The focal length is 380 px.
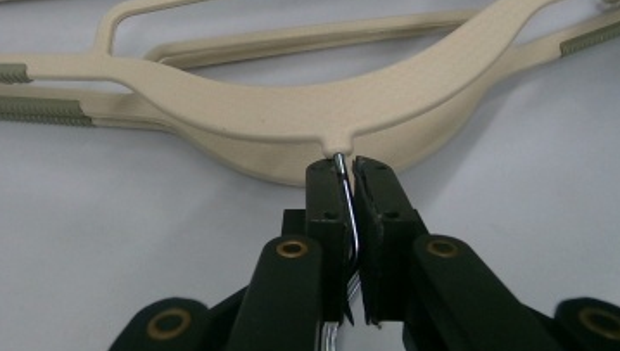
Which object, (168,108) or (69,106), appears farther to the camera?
(69,106)

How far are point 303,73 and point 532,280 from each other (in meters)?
0.122

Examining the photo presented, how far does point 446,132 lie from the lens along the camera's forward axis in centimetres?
14.3

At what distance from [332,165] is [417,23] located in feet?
0.361

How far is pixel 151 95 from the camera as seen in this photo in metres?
0.093

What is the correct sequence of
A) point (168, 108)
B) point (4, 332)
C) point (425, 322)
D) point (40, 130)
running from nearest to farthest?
1. point (425, 322)
2. point (168, 108)
3. point (4, 332)
4. point (40, 130)

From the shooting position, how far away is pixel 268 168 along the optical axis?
5.24 inches

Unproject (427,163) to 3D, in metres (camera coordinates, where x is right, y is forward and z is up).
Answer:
(0.046, 0.148, 0.005)

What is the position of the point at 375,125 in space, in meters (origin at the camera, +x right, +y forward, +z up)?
(0.015, 0.087, 0.012)

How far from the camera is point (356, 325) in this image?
12.1cm

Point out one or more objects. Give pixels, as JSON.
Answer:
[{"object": "thin metal hook", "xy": [349, 211]}]

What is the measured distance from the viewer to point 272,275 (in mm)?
64

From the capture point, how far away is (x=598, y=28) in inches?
6.58

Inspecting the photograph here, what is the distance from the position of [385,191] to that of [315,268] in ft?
0.094

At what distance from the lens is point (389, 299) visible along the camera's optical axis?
0.253 feet

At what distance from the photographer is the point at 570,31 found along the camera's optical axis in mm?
167

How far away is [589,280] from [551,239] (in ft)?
0.060

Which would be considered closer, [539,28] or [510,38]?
[510,38]
